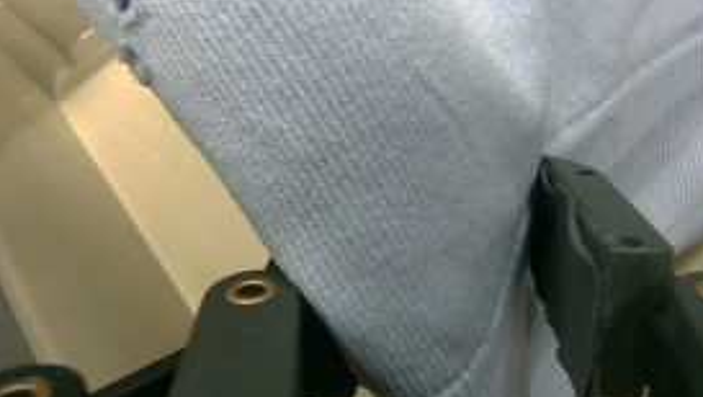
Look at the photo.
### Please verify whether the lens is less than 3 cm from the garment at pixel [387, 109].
no

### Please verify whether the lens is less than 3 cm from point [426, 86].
no

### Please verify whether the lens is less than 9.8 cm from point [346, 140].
yes

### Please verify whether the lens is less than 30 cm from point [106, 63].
yes

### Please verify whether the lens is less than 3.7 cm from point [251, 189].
no

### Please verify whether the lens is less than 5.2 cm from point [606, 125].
no

